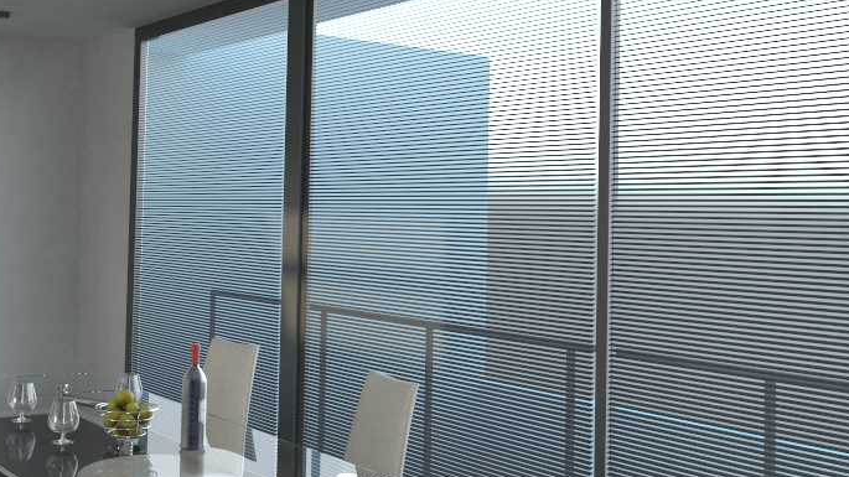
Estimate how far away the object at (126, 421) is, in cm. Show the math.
Edges: (102, 407), (158, 407)
Physical size ≈ 17.9 cm
Apparent size = 158 - 102 = 56 px
Focal length ≈ 1100 px
Depth = focal length * physical size / apparent size = 1100 * 17.9 / 56 = 351.6 cm
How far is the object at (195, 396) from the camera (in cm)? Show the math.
Edges: (194, 342), (193, 451)
Physical size ≈ 34.1 cm
Apparent size = sqrt((194 - 193)^2 + (451 - 342)^2) = 109 px
Depth = focal length * physical size / apparent size = 1100 * 34.1 / 109 = 344.1 cm
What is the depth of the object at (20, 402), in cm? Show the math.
Edges: (22, 380), (22, 423)
Physical size ≈ 15.2 cm
Apparent size = 423 - 380 = 43 px
Depth = focal length * physical size / apparent size = 1100 * 15.2 / 43 = 388.8 cm
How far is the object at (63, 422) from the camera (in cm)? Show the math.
Edges: (63, 398), (63, 445)
Physical size ≈ 15.0 cm
Apparent size = 445 - 398 = 47 px
Depth = focal length * physical size / apparent size = 1100 * 15.0 / 47 = 351.1 cm
